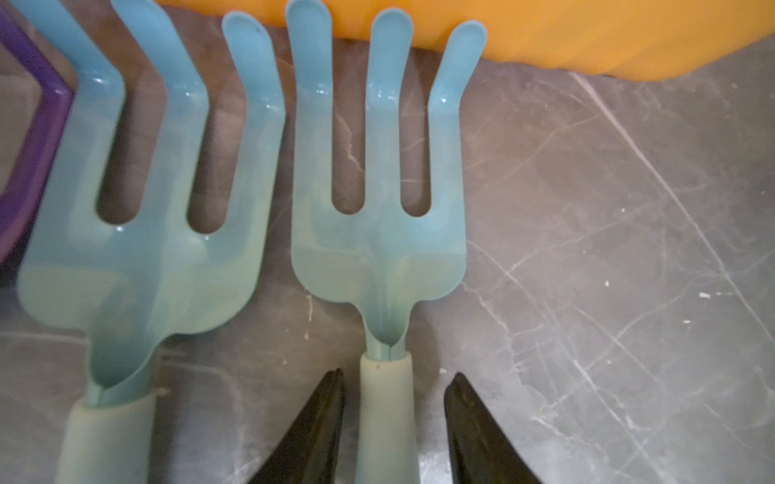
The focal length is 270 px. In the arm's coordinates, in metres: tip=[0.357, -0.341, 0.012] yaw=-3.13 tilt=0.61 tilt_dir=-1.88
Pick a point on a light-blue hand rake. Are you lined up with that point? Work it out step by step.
Light-blue hand rake: at (380, 259)
Spot straight below the gripper: (389, 387)
Gap right in the picture: about -0.003 m
Gap up in the picture: about 0.042 m
Picture right, in the arm's axes = (cos(yaw), sin(yaw)) = (cos(-3.13), sin(-3.13)) = (-1.000, -0.012)
Picture up, in the arm's axes = (-sin(yaw), cos(yaw)) = (0.012, -1.000)
Move = gap right * picture right + gap up * picture up = -0.003 * (-1.000, -0.012) + 0.042 * (0.012, -1.000) = (0.004, -0.042) m
Goal = tip + move = (0.357, -0.341) + (0.004, -0.042) = (0.361, -0.383) m
Length of the move = sqrt(0.004^2 + (-0.042)^2) = 0.042 m
Lined up (within 0.02 m)? 0.042 >= 0.02, so no
